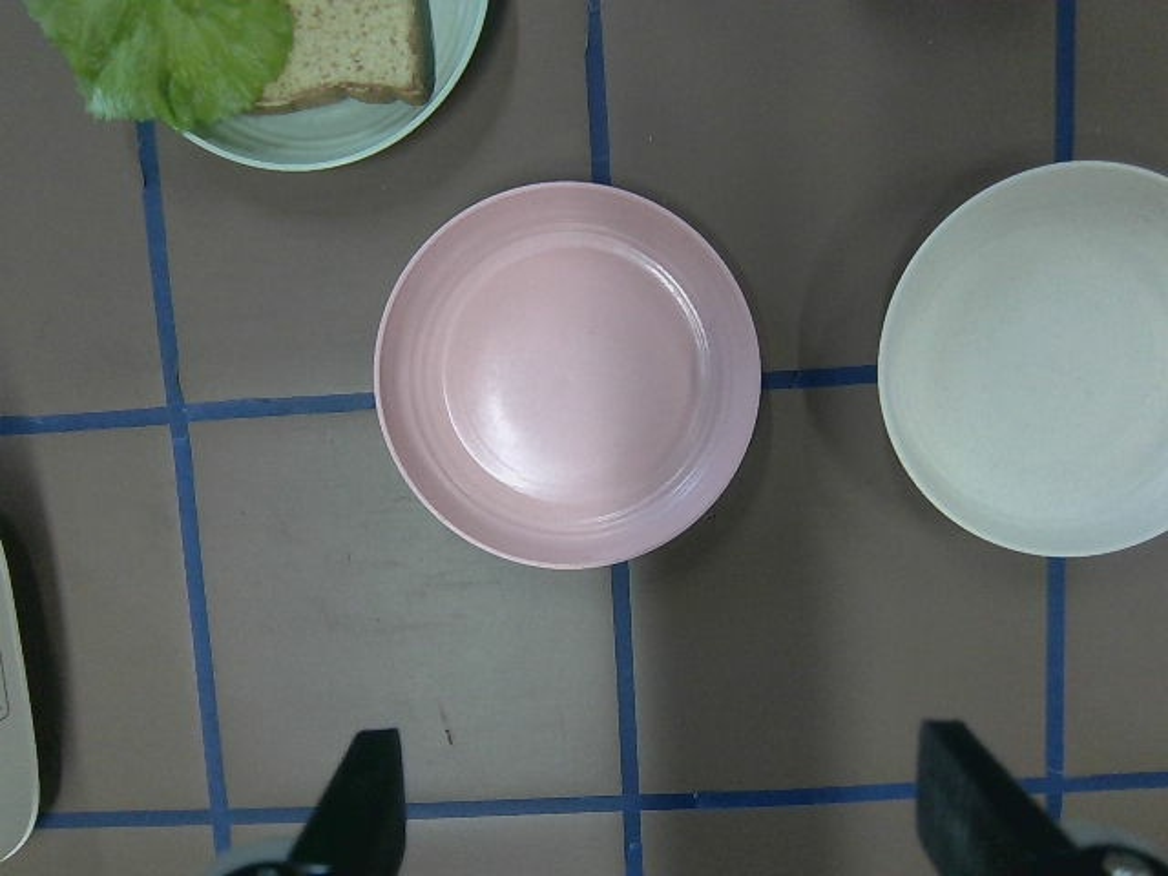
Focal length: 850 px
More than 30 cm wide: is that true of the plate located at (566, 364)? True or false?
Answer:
False.
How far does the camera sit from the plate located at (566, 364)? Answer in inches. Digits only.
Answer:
18.3
